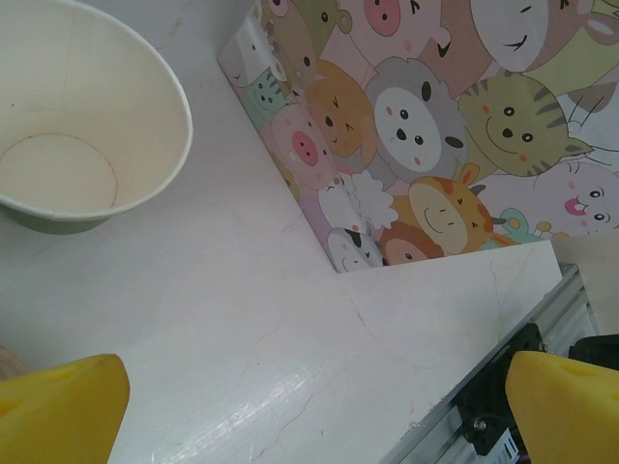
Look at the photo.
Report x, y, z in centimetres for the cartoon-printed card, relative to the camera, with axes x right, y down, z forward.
(6.6, -5.5, 20.7)

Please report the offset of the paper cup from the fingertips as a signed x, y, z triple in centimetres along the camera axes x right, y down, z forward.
(-12.7, -9.4, 13.0)

